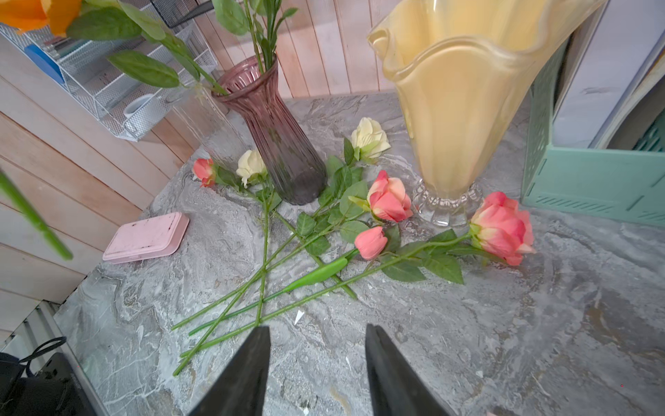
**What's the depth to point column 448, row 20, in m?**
Roughly 0.218 metres.

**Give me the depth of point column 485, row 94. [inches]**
Roughly 6.4 inches.

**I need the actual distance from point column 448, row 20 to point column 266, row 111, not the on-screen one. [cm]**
Roughly 22.1 centimetres.

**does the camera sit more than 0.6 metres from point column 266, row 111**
No.

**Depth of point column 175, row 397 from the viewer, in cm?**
Roughly 32.2 centimetres.

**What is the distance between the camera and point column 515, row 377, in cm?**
Roughly 22.0 centimetres.

